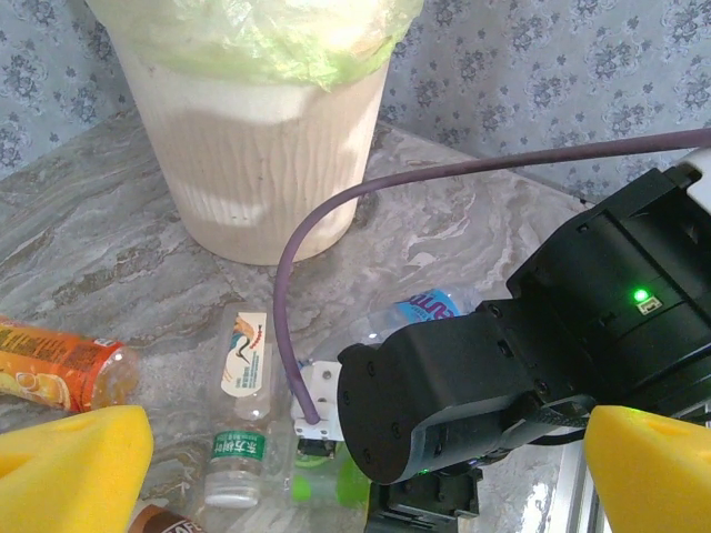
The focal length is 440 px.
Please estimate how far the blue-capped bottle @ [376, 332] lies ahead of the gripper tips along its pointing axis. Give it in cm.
31.1 centimetres from the fingertips.
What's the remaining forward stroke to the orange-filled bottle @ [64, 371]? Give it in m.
Still 0.194 metres.
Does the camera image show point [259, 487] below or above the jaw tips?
Point [259, 487] appears below the jaw tips in the camera image.
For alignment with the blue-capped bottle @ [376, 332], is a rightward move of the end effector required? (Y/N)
Y
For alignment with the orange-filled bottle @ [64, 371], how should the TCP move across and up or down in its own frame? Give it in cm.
Move 23.2 centimetres to the left and 14.4 centimetres down.
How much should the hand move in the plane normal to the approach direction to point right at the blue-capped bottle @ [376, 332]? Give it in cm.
Aligning the claw with the blue-capped bottle @ [376, 332] in the end effector's frame takes 1.1 centimetres to the right and 18.5 centimetres down.
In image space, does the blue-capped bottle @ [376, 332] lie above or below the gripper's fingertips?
In the frame, the blue-capped bottle @ [376, 332] is above the gripper's fingertips.
